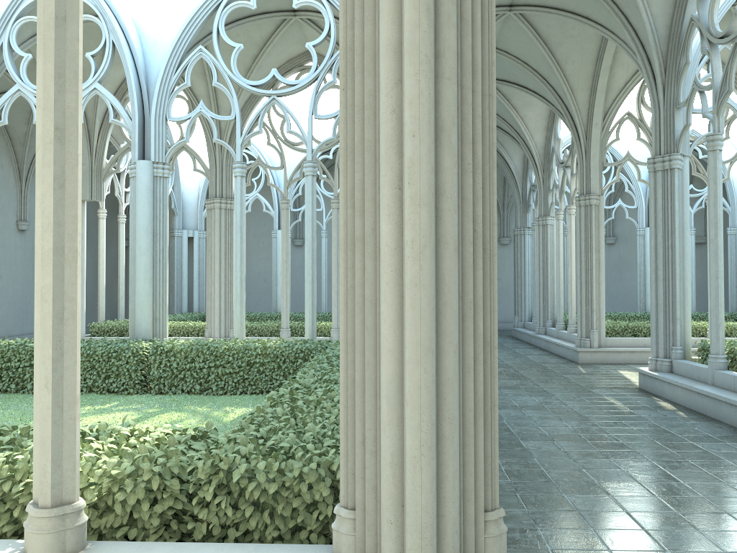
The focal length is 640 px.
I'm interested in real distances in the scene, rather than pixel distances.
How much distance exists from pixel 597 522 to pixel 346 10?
4081mm

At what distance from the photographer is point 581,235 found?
15635mm

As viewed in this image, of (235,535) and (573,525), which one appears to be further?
(573,525)

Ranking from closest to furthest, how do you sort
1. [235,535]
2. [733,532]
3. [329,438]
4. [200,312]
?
[235,535] < [329,438] < [733,532] < [200,312]

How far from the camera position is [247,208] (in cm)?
2895

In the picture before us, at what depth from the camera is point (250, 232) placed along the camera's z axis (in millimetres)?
28908

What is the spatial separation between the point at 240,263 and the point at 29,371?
385 cm

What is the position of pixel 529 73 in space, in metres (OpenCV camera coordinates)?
(4.00, -5.06, 15.88)

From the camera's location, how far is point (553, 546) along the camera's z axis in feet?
14.4

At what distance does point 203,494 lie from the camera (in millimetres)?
3212

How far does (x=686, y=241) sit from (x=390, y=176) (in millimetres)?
9903

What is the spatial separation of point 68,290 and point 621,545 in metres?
3.89

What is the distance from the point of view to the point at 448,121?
2661 millimetres

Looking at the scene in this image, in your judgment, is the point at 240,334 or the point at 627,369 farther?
the point at 627,369

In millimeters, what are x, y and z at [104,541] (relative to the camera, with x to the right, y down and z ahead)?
(-1249, 1249, 3014)

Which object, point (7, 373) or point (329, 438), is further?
point (7, 373)

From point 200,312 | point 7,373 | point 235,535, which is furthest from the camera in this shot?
point 200,312

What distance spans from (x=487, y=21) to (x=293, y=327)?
1399cm

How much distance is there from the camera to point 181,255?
24.1 m

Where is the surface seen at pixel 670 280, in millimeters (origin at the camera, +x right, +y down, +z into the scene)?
(5131, 67, 10847)

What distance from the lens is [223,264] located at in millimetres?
15950

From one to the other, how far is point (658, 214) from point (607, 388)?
3.18 meters

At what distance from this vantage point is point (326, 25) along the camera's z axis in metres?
11.4
